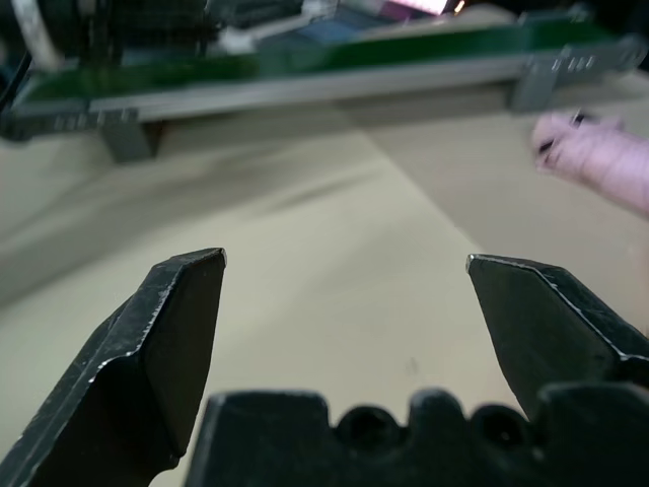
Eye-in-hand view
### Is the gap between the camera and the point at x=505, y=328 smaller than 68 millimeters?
no

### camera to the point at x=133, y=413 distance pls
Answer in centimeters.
6.0 centimeters

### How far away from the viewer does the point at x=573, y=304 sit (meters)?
0.066 meters

